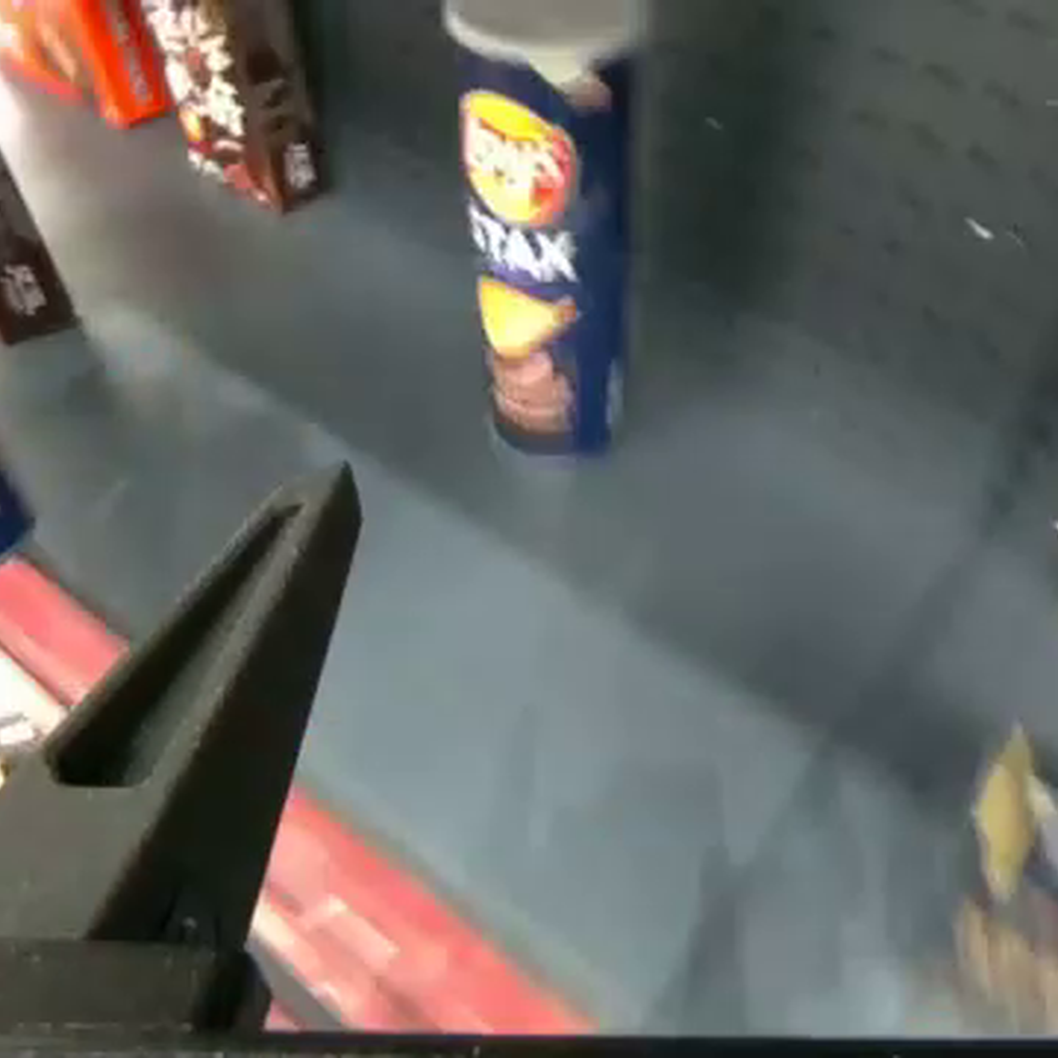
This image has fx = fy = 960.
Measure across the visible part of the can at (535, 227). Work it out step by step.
Real size ≈ 6.1 cm
Edges: (471, 227), (627, 227)
Size in pixels = 627 − 471 = 156 px
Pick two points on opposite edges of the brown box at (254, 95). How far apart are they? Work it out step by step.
Real size ≈ 8.0 cm
Edges: (179, 114), (305, 83)
Size in pixels = √((305 − 179)² + (114 − 83)²) = 130 px
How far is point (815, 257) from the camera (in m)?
0.438
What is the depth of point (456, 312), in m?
0.532
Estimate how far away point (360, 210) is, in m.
0.584
